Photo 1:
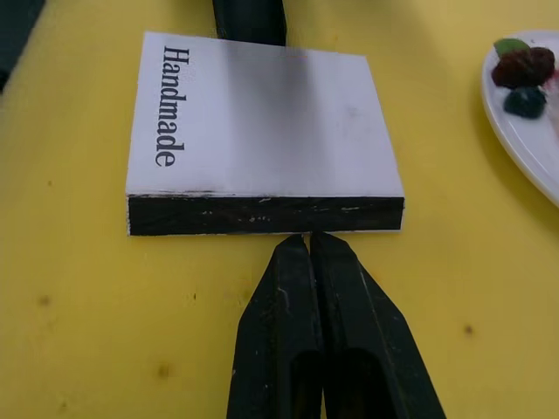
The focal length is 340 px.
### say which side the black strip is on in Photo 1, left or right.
Left

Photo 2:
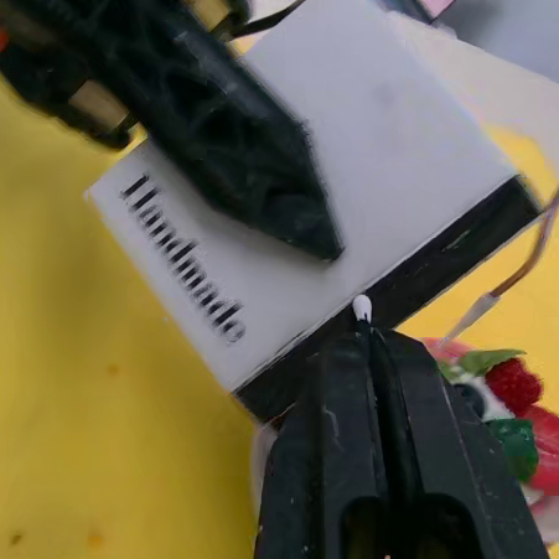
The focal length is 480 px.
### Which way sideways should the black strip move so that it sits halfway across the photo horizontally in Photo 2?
Left

